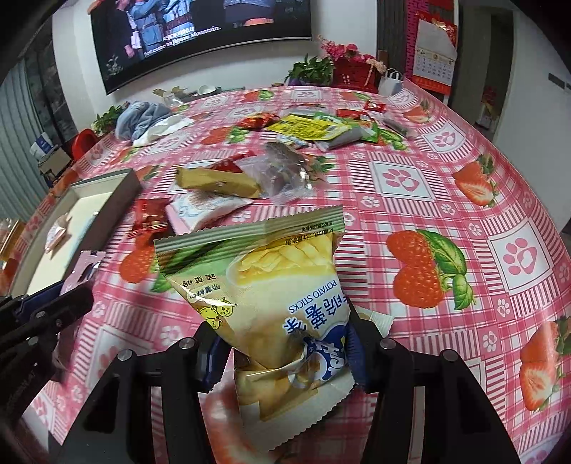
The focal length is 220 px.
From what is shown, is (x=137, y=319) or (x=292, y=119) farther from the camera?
(x=292, y=119)

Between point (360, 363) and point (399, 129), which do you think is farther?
point (399, 129)

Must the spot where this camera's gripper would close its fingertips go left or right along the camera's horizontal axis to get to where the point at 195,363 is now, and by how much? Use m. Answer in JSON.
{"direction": "left", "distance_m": 0.036}

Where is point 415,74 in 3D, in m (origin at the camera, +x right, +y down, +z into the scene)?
(0.926, -1.227, 1.032)

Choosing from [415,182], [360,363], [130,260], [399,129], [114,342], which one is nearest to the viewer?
[360,363]

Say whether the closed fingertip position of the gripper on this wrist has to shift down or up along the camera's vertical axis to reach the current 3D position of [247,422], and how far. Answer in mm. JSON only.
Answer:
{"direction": "down", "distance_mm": 44}

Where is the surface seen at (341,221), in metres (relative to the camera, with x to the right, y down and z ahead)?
(0.029, -0.012, 0.116)

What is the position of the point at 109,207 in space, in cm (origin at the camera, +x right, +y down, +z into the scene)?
(-21.6, -4.4, 19.8)

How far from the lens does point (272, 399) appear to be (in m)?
0.079

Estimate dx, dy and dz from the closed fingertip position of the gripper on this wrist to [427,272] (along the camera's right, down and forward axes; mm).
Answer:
(115, -13, 26)

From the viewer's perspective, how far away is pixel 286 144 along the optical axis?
0.268 m

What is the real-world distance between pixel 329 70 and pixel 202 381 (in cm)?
149.3

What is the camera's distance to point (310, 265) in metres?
0.090

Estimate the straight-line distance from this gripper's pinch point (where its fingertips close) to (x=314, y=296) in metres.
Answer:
0.051

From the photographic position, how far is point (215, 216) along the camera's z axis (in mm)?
193

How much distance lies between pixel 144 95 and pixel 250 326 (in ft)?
7.333

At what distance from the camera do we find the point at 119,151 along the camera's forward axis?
0.378 metres

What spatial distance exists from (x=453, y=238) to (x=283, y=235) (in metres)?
0.180

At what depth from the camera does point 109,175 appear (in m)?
0.244

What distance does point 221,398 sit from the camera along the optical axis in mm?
109

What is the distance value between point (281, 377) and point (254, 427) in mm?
29

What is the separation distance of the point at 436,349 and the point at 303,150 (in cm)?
27.1

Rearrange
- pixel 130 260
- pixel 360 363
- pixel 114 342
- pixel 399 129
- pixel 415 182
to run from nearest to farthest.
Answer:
pixel 360 363, pixel 114 342, pixel 130 260, pixel 415 182, pixel 399 129

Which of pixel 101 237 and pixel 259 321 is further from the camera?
pixel 101 237

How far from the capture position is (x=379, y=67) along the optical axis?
0.966m

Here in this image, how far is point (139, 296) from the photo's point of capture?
157 mm

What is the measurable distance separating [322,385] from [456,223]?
0.210 metres
